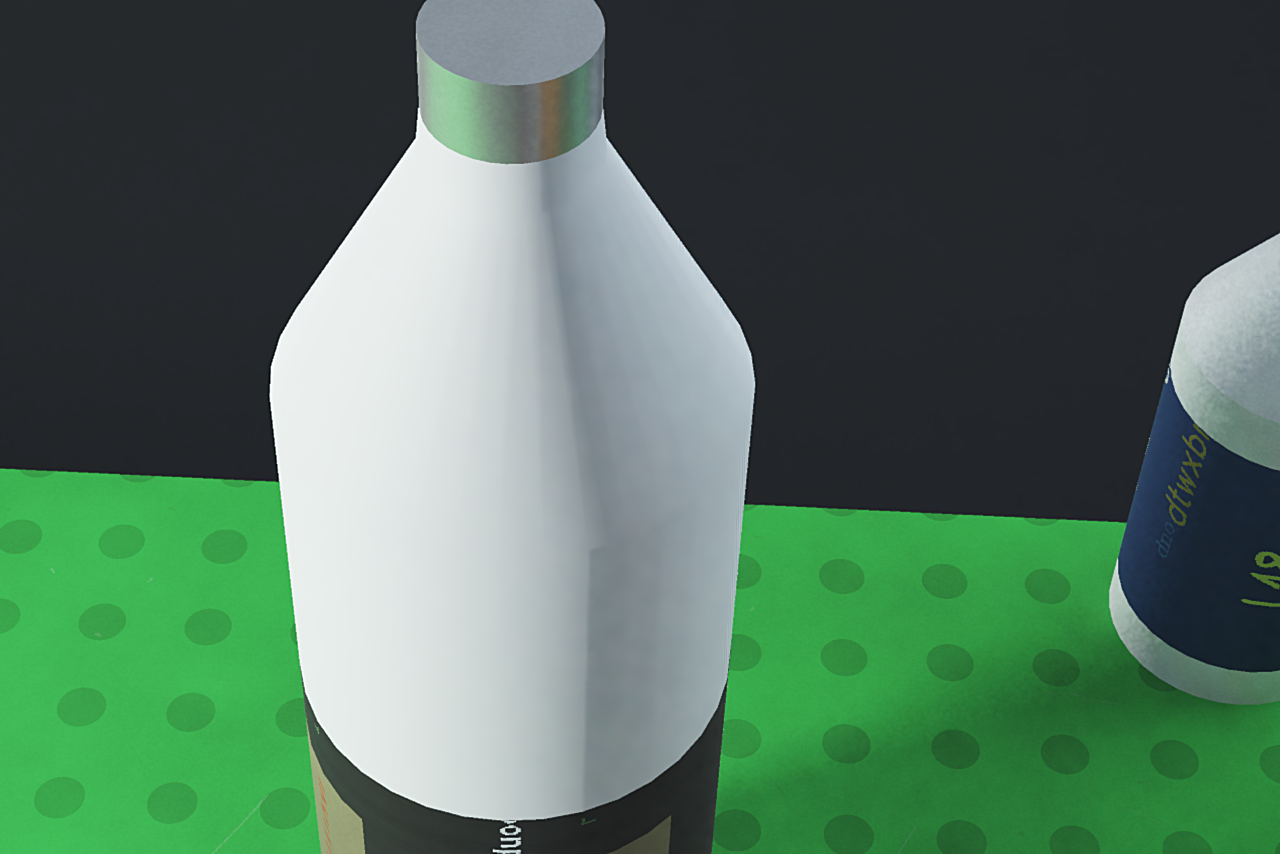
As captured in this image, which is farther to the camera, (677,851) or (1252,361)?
(1252,361)

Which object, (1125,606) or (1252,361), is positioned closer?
(1252,361)

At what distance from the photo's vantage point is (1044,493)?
5.582 ft

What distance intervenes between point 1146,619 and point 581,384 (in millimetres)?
325

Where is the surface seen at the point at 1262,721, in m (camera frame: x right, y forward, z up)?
(0.175, 0.684, -0.083)

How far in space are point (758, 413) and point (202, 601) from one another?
1.068 metres

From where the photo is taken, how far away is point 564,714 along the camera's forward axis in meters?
0.446

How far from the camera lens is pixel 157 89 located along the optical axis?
1978 millimetres

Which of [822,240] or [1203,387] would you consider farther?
[822,240]

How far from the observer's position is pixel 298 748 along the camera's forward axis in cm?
66.7

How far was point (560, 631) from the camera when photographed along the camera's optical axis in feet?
1.403

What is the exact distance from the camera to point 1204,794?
2.185 feet

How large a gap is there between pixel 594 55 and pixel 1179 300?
59.85 inches

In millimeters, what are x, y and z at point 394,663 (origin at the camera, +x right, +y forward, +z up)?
(-45, 441, -43)

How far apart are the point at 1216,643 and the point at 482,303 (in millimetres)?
340

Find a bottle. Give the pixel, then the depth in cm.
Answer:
[513, 475], 40.7 cm

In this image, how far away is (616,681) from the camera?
444 mm

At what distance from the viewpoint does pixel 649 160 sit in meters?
1.936
